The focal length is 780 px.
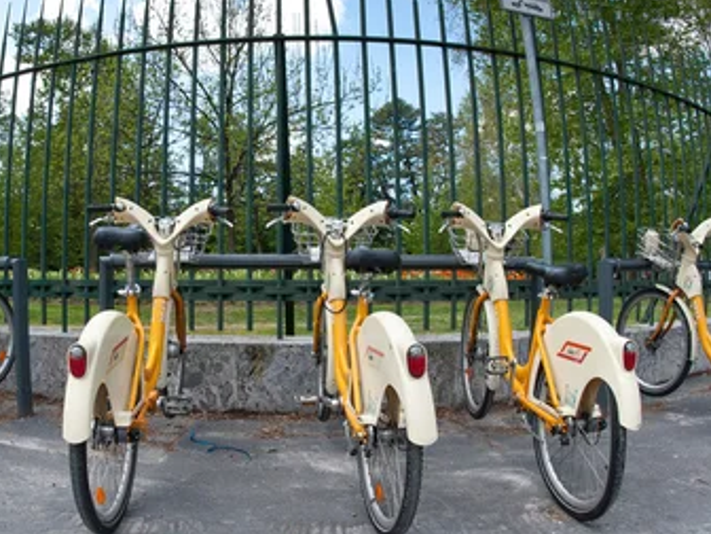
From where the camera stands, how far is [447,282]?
5695 mm

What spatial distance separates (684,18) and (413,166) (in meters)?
20.4

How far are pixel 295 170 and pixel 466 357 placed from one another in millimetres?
3278

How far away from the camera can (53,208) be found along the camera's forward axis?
14071 millimetres

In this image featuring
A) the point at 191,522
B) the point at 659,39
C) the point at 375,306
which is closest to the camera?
the point at 191,522

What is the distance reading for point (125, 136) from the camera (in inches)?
342

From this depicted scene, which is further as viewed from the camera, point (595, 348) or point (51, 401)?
point (51, 401)

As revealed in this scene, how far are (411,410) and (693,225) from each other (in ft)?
20.8

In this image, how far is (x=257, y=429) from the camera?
15.6 feet

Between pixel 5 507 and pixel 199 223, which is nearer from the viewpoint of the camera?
pixel 5 507

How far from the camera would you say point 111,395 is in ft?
9.94

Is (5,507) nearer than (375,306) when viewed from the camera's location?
Yes

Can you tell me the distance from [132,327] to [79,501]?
800mm

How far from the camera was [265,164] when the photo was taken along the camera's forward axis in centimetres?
737

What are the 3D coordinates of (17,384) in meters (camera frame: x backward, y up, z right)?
(-4.96, -0.78, -2.25)

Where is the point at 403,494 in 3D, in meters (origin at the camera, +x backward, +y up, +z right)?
(-2.91, -0.84, 0.17)

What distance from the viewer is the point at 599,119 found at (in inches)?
260

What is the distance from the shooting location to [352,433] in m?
3.32

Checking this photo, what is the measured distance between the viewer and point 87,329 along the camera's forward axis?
2.93 m

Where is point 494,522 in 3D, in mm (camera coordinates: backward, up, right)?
(-3337, -1068, 572)

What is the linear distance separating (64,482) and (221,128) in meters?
2.83

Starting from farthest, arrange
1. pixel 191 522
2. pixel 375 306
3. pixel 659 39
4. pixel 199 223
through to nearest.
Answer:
pixel 659 39 → pixel 375 306 → pixel 199 223 → pixel 191 522

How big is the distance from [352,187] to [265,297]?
2071 mm
